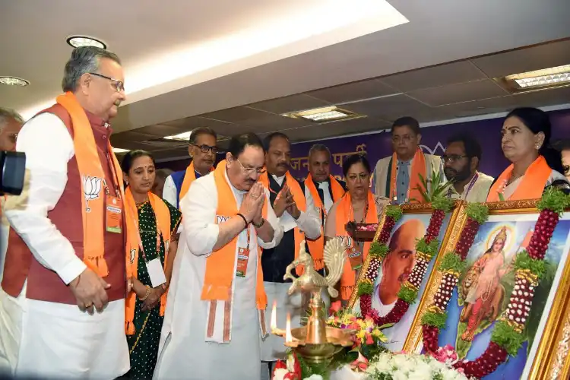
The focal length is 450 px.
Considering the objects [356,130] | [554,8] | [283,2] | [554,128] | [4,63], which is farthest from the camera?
[356,130]

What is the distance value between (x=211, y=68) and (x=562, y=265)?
4318 mm

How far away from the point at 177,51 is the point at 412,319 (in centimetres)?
400

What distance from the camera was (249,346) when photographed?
222 centimetres

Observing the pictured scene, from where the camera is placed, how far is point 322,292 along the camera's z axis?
9.95 feet

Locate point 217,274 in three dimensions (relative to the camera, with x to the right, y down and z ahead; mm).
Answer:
(-323, 406, 2145)

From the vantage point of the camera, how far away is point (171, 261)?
3297 mm

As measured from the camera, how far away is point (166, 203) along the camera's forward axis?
136 inches

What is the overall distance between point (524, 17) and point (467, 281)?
239 centimetres

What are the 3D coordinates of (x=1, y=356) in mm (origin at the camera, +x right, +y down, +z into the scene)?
(-1015, 596, 1599)

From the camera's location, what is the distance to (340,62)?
413 centimetres

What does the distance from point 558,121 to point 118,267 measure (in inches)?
229

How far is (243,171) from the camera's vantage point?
2.24 meters

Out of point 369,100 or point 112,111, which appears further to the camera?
point 369,100

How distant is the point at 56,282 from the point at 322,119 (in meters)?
5.71

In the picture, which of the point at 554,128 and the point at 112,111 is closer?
the point at 112,111

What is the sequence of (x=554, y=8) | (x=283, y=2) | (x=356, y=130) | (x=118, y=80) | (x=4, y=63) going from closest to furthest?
(x=118, y=80), (x=554, y=8), (x=283, y=2), (x=4, y=63), (x=356, y=130)

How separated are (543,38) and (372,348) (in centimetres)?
300

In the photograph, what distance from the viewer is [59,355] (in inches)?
59.9

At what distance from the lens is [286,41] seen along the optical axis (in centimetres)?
423

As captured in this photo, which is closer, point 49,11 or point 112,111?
point 112,111

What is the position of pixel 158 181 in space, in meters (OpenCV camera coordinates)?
(-1.40, -0.10, 4.94)

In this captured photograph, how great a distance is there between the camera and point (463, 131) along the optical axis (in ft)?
20.8
